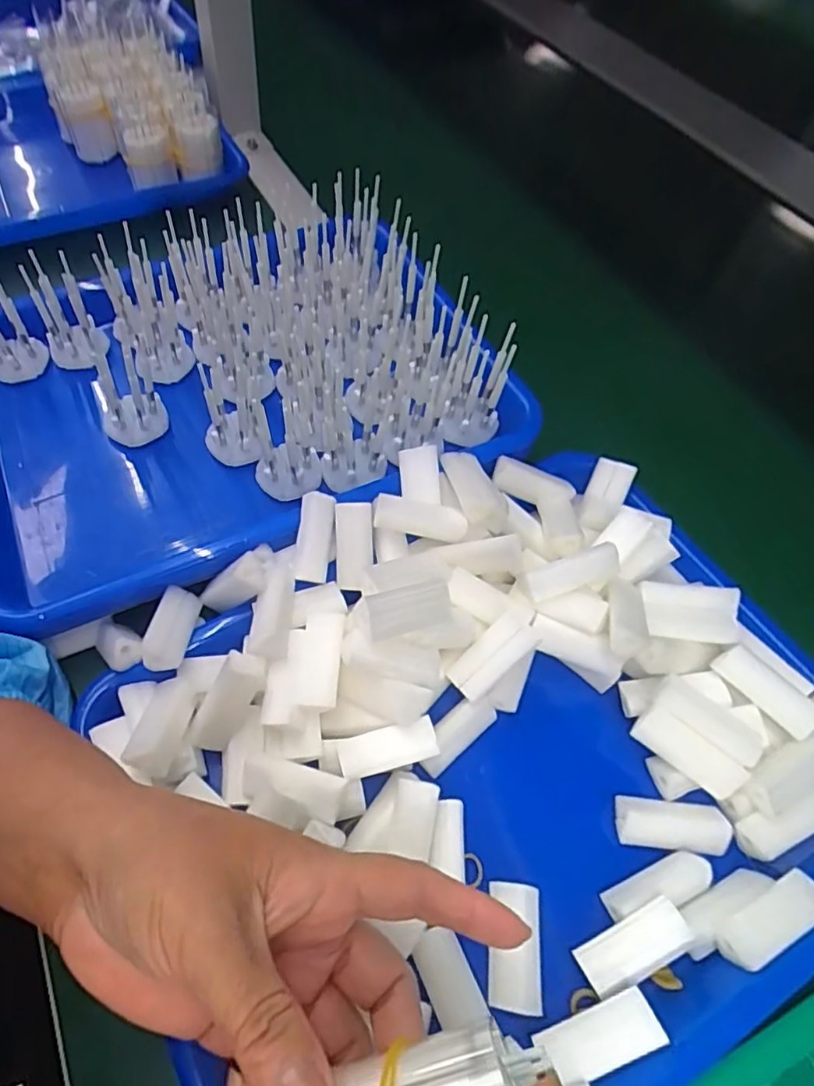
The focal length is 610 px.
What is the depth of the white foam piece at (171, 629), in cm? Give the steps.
Endpoints: (185, 590), (153, 672)
Actual span ~ 4.4 cm
Span in the image = sqrt((185 - 153)**2 + (672 - 590)**2) = 88 px
Depth = focal length * actual span / span in the image = 610 * 4.4 / 88 = 30.5 cm
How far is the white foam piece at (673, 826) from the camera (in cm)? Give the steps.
Endpoints: (614, 819), (733, 834)
Actual span ~ 5.4 cm
Span in the image = sqrt((733 - 614)**2 + (834 - 819)**2) = 120 px
Depth = focal length * actual span / span in the image = 610 * 5.4 / 120 = 27.4 cm
